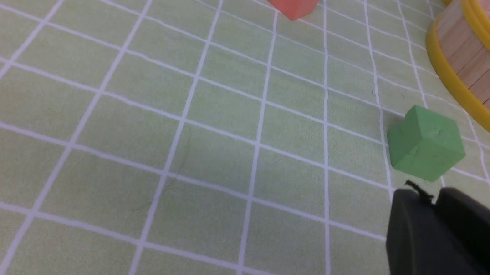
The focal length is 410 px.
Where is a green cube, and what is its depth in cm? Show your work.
Location: (426, 148)
Edges: (389, 130), (461, 158)
Size in pixels = sqrt((461 - 389)^2 + (158 - 130)^2) = 77 px
True size ≈ 5.4 cm
Distance from the camera = focal length * true size / size in pixels = 410 * 5.4 / 77 = 28.8 cm
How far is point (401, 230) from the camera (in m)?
0.10
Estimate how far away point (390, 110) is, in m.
0.34
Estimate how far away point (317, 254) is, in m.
0.22
